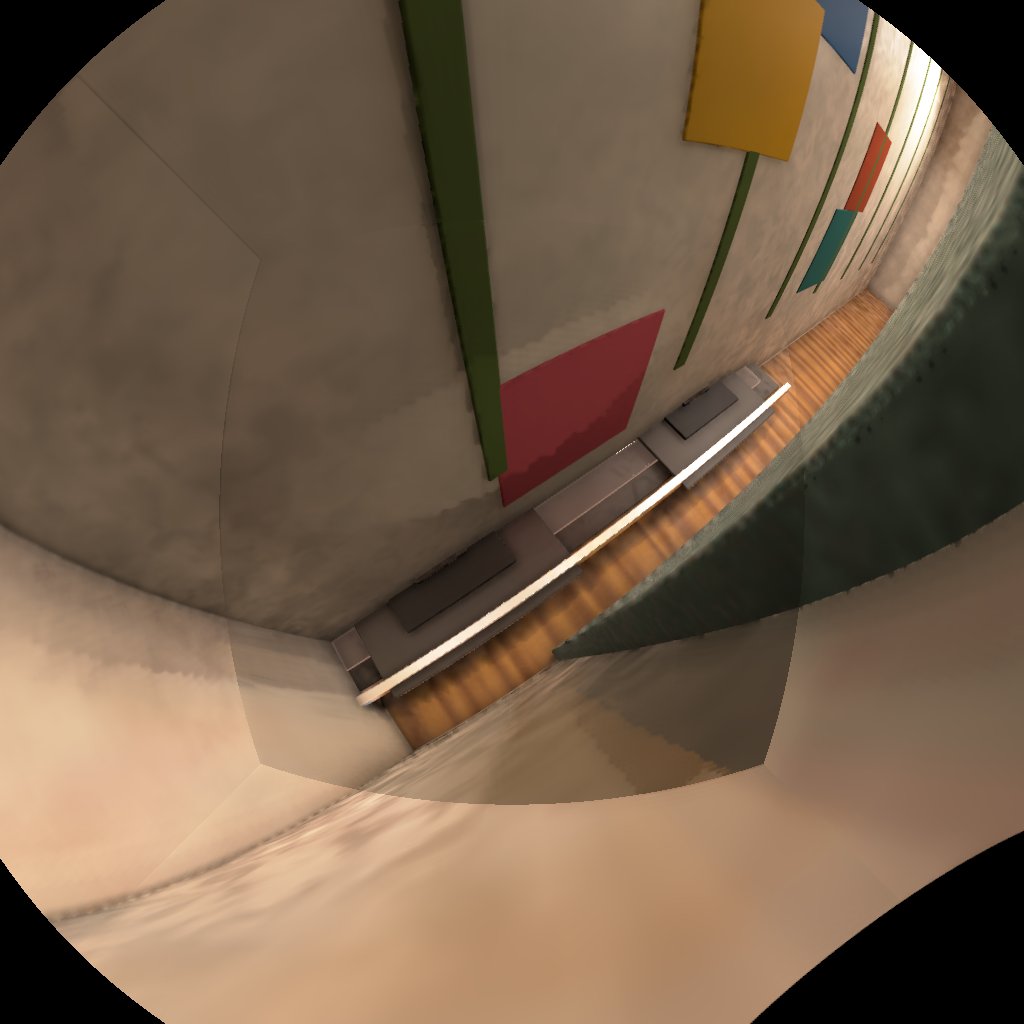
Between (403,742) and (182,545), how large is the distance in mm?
357

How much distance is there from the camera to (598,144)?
113mm

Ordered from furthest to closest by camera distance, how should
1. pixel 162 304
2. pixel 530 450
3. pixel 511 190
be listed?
pixel 530 450, pixel 511 190, pixel 162 304

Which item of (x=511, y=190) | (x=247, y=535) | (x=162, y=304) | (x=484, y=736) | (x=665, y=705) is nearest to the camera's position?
(x=665, y=705)

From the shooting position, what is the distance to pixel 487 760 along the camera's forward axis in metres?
0.09

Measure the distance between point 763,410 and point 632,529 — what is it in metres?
0.31

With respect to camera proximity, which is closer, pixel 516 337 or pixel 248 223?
pixel 248 223

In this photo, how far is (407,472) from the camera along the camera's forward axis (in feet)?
0.81

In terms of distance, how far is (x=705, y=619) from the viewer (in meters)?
0.06

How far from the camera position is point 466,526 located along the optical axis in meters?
0.38

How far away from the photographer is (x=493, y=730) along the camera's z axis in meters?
0.16

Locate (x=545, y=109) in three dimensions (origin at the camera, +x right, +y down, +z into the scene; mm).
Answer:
(14, -167, 89)

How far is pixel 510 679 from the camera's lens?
42.5 centimetres

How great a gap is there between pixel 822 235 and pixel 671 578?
650mm

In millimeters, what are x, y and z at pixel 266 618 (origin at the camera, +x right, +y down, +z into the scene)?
(-215, 93, 268)

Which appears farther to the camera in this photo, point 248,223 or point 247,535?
point 247,535

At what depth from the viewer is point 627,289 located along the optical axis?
0.22 metres

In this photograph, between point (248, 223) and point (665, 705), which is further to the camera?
point (248, 223)

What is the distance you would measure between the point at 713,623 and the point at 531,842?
5.0cm

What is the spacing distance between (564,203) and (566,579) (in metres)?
0.36

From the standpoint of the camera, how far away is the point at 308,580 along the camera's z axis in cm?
26.9

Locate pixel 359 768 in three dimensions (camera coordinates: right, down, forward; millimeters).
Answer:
(-139, 233, 263)

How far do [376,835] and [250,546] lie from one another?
19.7 cm
